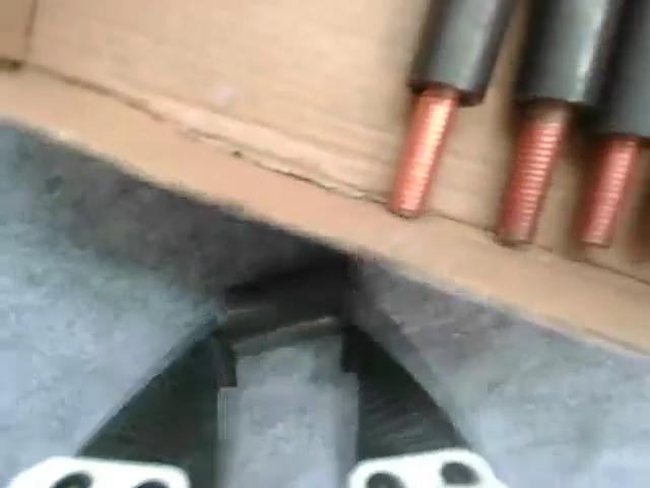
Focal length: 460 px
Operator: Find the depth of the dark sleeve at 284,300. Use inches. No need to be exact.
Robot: 4 in, roughly.
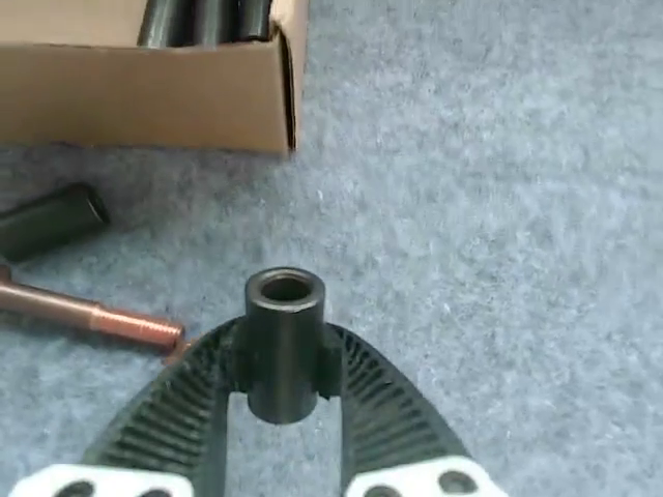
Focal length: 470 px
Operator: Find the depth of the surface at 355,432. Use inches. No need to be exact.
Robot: 3 in, roughly.
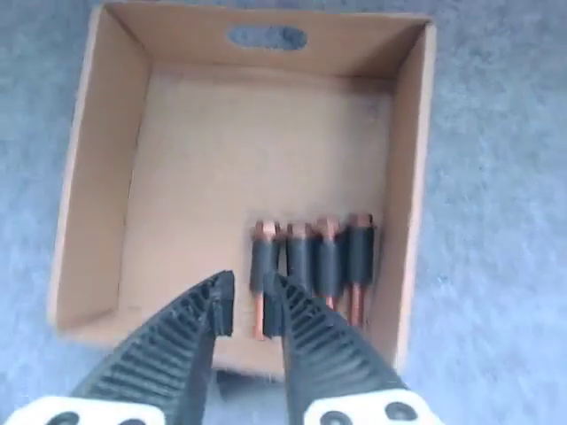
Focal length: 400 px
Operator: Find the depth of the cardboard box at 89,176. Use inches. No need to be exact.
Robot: 9 in, roughly.
